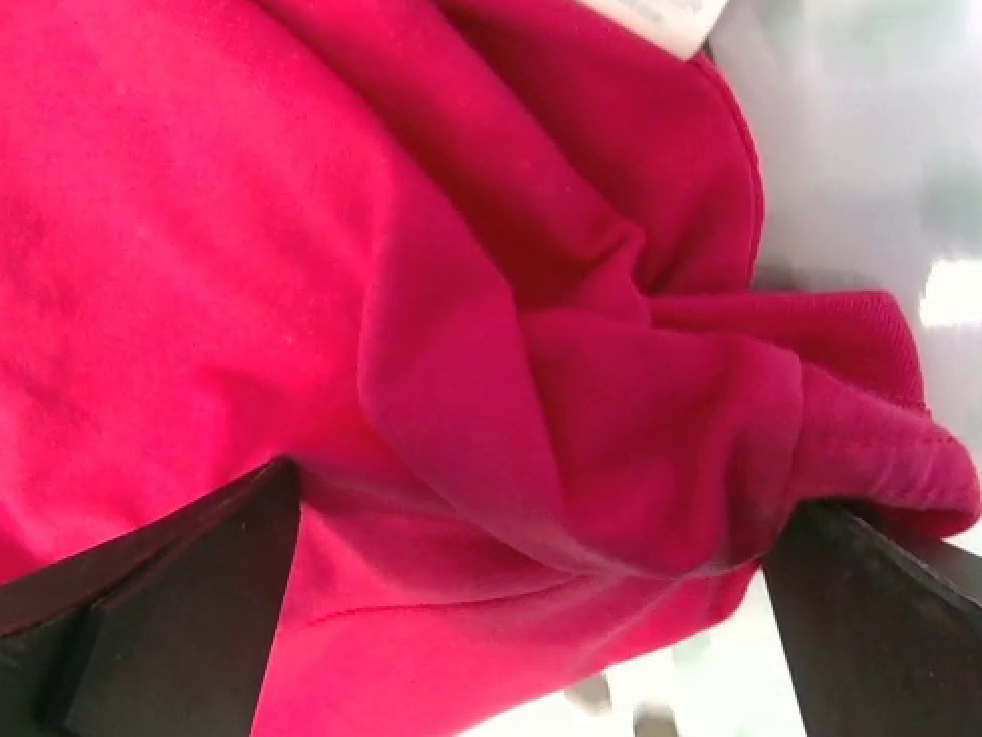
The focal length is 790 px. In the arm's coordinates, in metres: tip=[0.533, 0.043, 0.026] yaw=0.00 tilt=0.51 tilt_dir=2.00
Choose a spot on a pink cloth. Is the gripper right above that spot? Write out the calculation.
Pink cloth: pixel (256, 175)
Spot straight below the gripper: (524, 478)
Gap right in the image ≈ -0.042 m
Gap up in the image ≈ 0.057 m
Image right, in the arm's axes = (cos(yaw), sin(yaw)) = (cos(0.00), sin(0.00)) = (1.000, 0.000)
Image up, in the arm's axes = (-sin(yaw), cos(yaw)) = (0.000, 1.000)
Move = gap right * image right + gap up * image up = -0.042 * (1.000, 0.000) + 0.057 * (0.000, 1.000) = (-0.042, 0.057) m
Goal = tip + move = (0.533, 0.043) + (-0.042, 0.057) = (0.491, 0.100) m
Length of the move = sqrt((-0.042)^2 + 0.057^2) = 0.071 m
Lined up (within 0.02 m)? 0.071 >= 0.02, so no
